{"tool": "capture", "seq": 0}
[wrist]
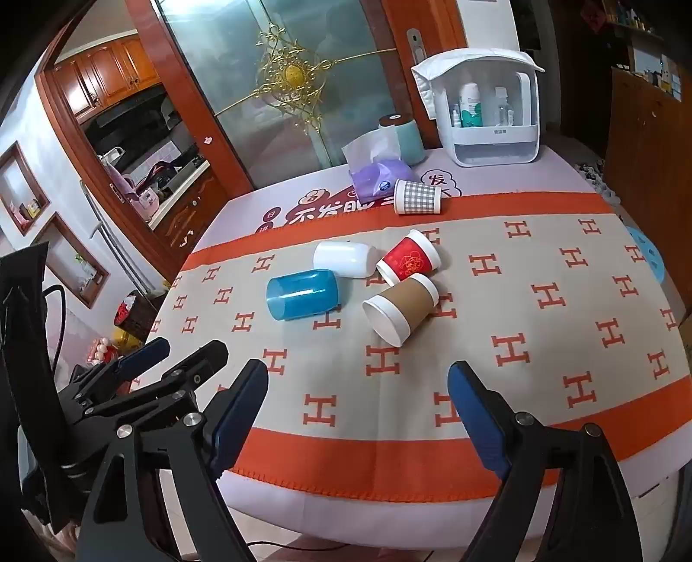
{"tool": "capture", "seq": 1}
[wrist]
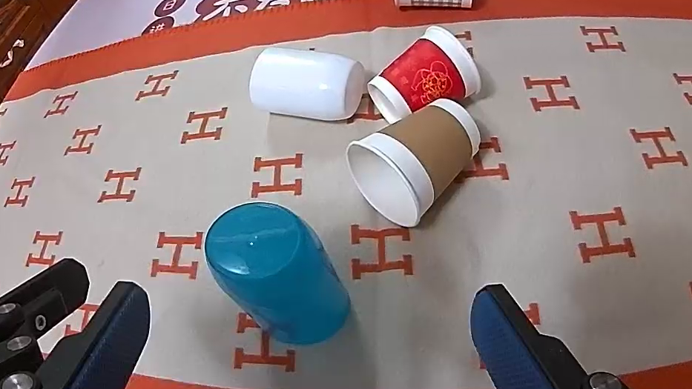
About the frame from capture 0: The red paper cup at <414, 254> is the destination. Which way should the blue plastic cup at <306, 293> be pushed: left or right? right
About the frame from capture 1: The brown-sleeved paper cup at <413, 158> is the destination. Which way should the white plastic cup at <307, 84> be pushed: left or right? right
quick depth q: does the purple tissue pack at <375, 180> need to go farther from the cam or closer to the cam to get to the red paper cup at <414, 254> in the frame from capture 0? closer
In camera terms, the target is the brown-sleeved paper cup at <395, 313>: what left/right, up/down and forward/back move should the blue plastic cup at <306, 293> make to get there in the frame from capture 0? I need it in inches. right 5.0, down 1.0 and back 3.4
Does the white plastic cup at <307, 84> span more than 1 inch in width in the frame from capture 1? Yes
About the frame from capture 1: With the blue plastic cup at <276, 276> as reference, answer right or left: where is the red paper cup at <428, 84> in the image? right
